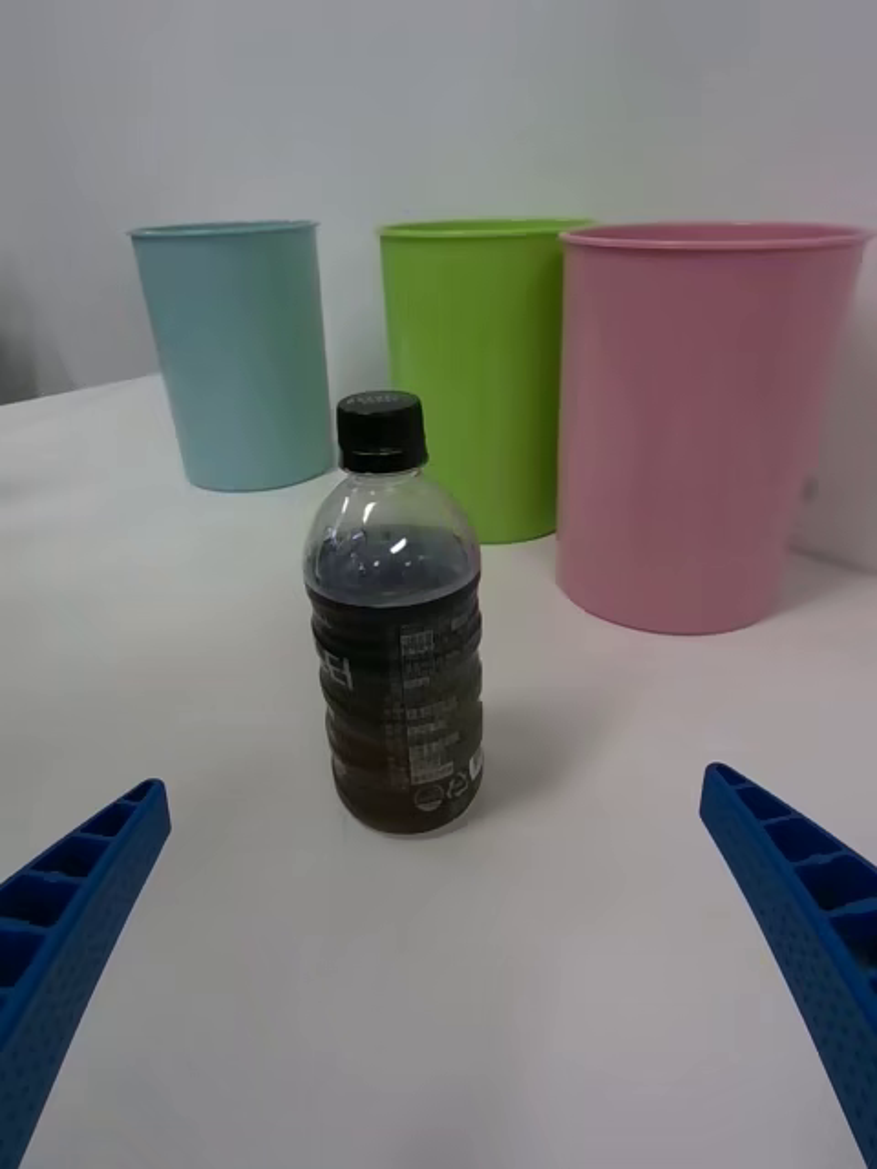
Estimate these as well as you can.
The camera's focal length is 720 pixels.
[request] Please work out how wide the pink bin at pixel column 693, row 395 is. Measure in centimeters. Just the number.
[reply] 14.2
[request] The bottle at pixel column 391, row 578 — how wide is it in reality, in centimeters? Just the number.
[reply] 6.4
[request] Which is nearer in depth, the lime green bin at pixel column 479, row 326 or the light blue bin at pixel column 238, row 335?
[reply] lime green bin
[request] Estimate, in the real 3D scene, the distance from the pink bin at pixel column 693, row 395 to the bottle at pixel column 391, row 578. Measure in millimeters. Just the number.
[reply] 215
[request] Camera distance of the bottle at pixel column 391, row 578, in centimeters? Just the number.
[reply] 25.2
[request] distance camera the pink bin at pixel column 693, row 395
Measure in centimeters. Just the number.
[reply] 37.2
